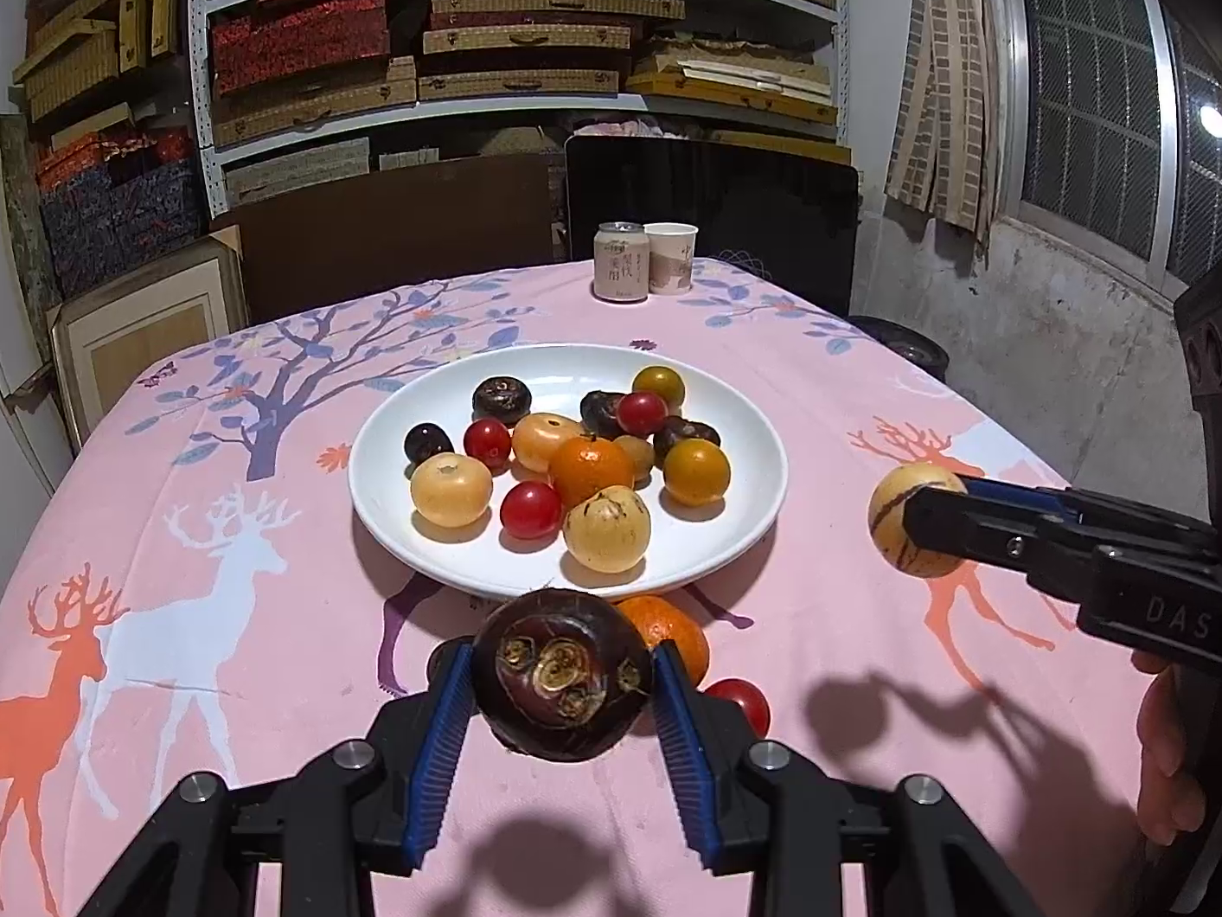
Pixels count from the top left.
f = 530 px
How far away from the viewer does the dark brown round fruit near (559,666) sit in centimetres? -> 10.8 centimeters, roughly.
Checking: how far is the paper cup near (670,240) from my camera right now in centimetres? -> It's 55.5 centimeters away.
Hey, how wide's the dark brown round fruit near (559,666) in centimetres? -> 3.8 centimeters wide.
